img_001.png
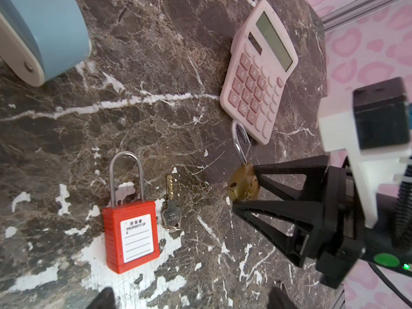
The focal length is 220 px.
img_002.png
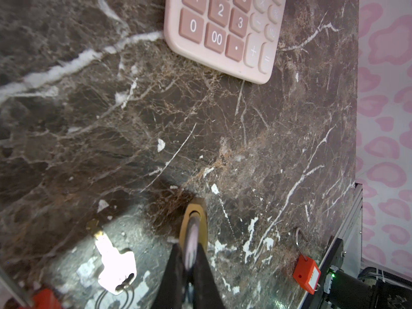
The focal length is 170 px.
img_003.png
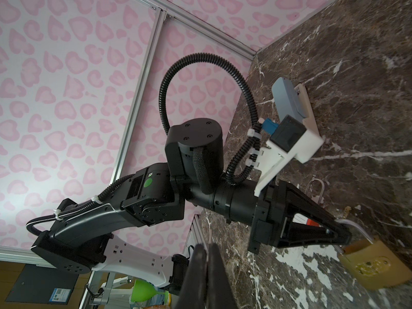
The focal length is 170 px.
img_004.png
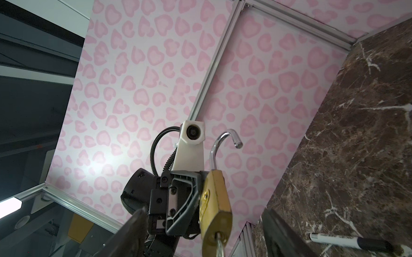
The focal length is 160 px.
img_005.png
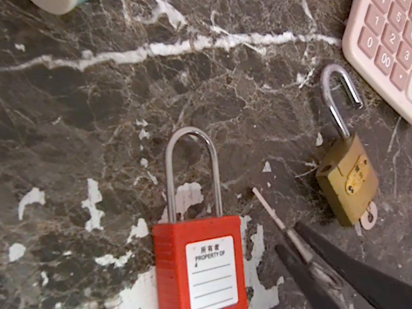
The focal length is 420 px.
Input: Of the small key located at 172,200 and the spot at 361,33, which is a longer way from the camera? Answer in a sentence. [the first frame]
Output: The farther one is the spot at 361,33.
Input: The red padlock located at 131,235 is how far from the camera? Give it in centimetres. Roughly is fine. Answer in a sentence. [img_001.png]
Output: Its depth is about 16 cm.
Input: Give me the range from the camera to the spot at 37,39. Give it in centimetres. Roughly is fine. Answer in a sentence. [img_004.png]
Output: The spot at 37,39 sits about 189 cm away.
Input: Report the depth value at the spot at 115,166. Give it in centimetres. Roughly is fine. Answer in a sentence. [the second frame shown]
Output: The depth is 10 cm.
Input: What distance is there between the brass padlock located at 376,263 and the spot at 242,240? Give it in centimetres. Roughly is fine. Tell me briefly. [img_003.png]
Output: Estimated: 30 cm.
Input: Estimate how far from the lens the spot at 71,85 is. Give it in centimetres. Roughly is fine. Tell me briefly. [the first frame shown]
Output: 16 cm or so.
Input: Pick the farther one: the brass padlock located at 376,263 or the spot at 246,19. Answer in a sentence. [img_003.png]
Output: The spot at 246,19 is farther.
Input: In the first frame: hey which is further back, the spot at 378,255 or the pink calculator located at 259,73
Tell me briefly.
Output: Looks like the pink calculator located at 259,73.
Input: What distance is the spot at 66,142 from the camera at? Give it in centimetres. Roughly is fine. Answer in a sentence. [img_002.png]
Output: It's about 9 cm away.
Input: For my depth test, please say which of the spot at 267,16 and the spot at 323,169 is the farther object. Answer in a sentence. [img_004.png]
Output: It's the spot at 267,16.
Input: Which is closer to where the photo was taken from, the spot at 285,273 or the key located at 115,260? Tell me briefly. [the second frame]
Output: Going with the key located at 115,260.
